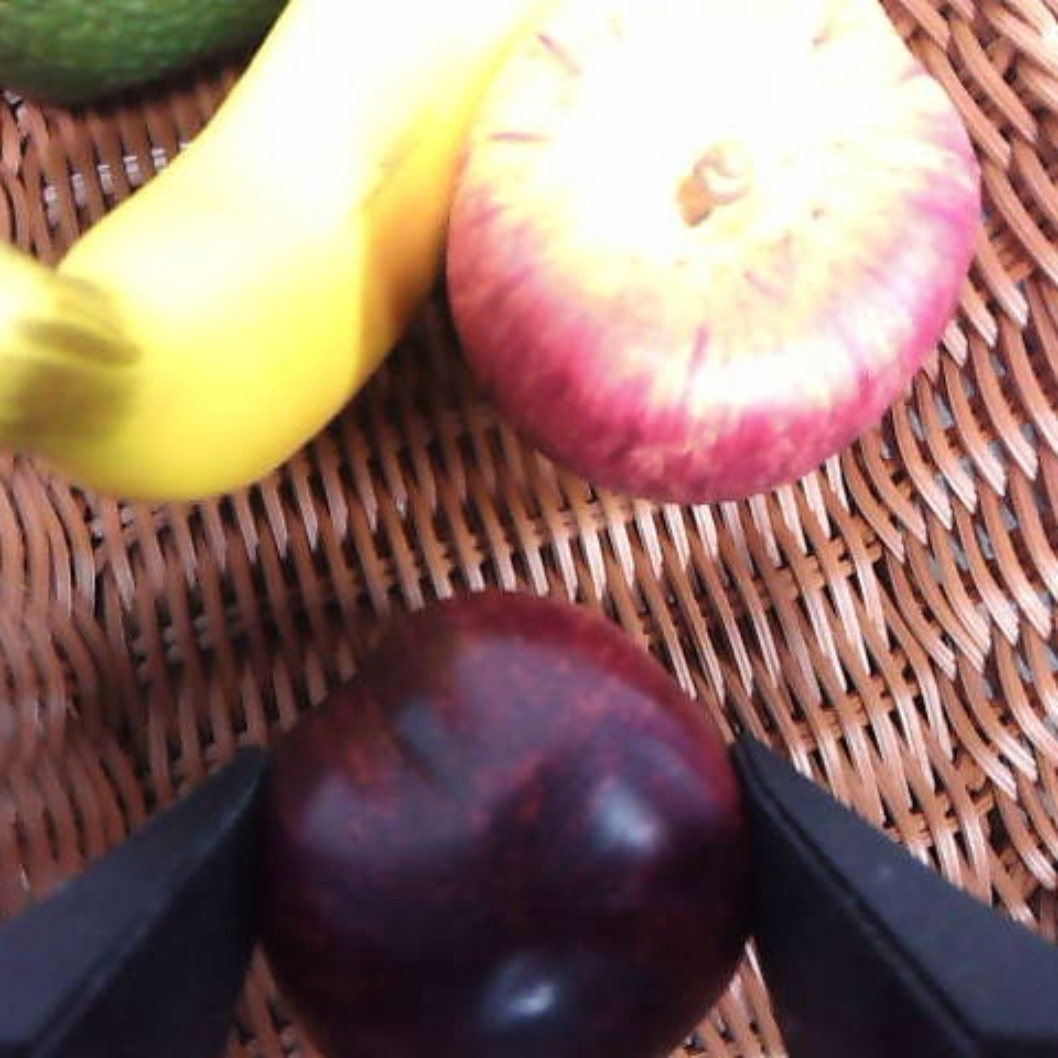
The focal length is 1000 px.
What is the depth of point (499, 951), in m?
0.093
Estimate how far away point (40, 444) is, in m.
0.094
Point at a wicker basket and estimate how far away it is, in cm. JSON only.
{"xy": [953, 618], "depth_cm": 16.5}
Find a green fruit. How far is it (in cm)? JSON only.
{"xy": [45, 49], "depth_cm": 15.8}
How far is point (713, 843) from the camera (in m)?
0.101
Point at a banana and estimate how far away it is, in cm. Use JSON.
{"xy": [212, 320], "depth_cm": 11.2}
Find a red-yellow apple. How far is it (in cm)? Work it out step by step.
Position in the image: (717, 210)
Opposite edges: (448, 251), (973, 251)
Size in the image = 973 - 448 = 525 px
True size ~ 6.3 cm
Depth = focal length * true size / size in the image = 1000 * 6.3 / 525 = 12.0 cm
